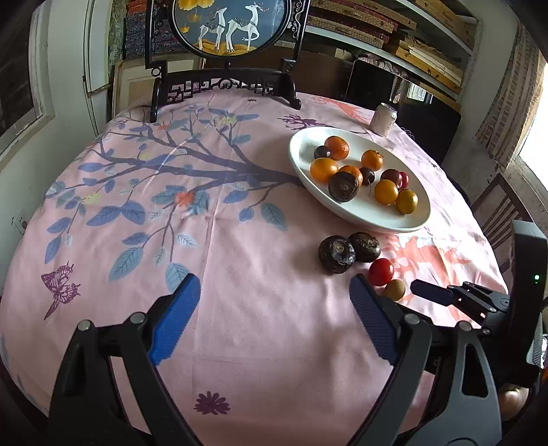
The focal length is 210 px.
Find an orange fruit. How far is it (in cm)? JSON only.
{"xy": [322, 167], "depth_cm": 27.6}
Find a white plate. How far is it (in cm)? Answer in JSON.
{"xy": [362, 209], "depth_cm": 27.7}
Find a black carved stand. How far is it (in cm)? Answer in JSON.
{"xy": [175, 87], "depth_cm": 40.8}
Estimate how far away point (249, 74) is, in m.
0.46
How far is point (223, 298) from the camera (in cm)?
17.4
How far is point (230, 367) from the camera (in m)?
0.13
